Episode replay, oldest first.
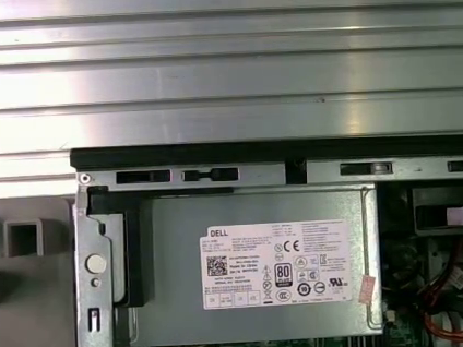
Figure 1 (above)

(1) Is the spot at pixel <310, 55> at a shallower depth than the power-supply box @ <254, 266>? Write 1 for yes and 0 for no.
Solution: 0
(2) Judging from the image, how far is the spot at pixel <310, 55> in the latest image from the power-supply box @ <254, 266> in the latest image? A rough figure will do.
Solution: ~25 centimeters
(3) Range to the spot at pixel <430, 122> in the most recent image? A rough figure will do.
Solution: ~40 centimeters
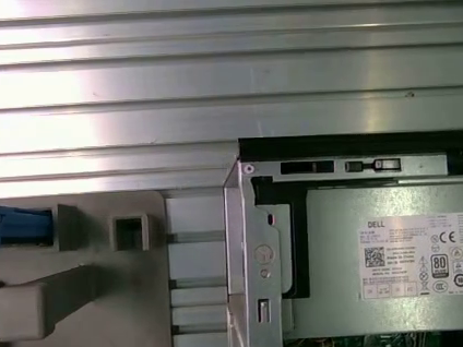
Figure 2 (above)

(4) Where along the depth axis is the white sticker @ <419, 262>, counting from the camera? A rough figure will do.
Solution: ~22 centimeters
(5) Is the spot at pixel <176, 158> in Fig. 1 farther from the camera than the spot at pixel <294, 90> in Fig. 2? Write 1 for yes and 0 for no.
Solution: 0
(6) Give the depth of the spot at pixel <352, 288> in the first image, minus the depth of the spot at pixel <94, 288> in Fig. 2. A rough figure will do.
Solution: -13 centimeters
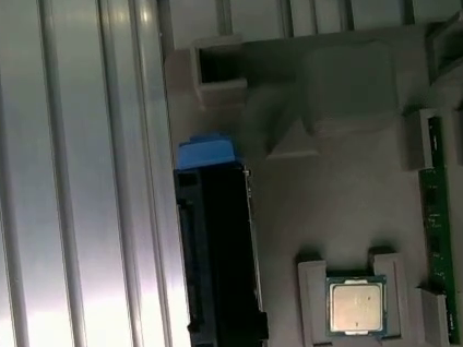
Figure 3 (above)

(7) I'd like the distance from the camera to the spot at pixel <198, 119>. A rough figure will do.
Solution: ~28 centimeters
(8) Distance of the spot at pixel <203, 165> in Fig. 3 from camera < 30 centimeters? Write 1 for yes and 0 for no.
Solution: 1
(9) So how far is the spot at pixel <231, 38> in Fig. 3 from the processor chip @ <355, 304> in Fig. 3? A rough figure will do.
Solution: ~17 centimeters
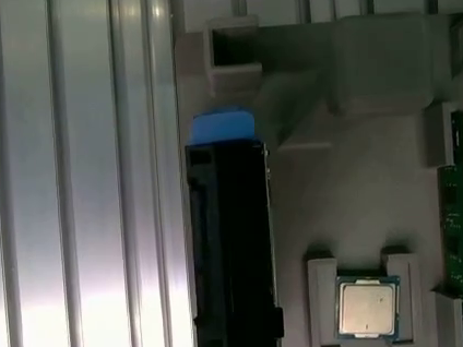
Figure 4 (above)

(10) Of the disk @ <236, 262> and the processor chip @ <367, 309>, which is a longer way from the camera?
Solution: The processor chip
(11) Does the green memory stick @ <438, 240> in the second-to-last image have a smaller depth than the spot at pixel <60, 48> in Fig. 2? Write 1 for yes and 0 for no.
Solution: 1
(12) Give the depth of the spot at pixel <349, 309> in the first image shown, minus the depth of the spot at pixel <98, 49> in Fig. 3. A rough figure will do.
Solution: -7 centimeters
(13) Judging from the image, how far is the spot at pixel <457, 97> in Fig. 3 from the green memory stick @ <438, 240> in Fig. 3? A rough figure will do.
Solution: ~9 centimeters
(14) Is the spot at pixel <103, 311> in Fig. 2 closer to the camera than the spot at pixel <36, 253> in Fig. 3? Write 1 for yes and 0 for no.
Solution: 0
